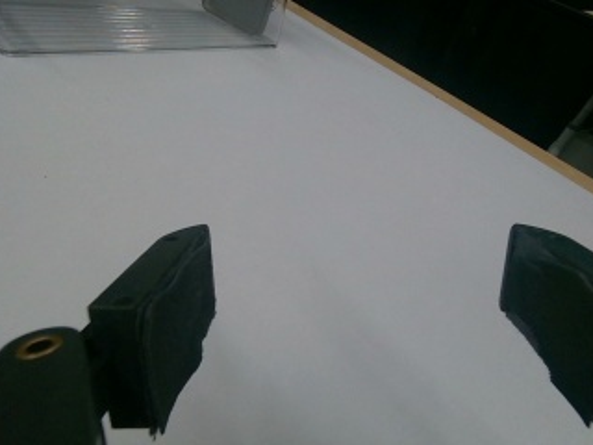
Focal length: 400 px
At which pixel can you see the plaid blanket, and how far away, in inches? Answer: Not in view.
